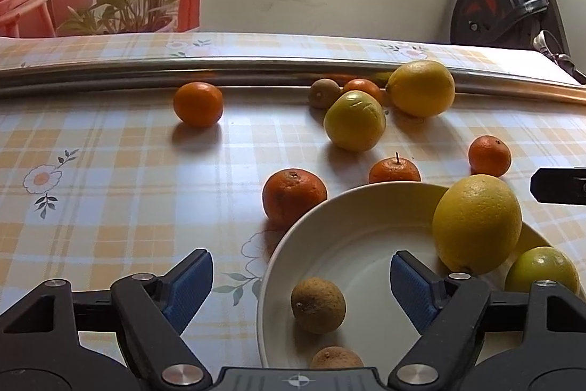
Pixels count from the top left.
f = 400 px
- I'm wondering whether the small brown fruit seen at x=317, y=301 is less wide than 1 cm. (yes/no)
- No.
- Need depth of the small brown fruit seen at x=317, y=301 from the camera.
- 17.6 cm.
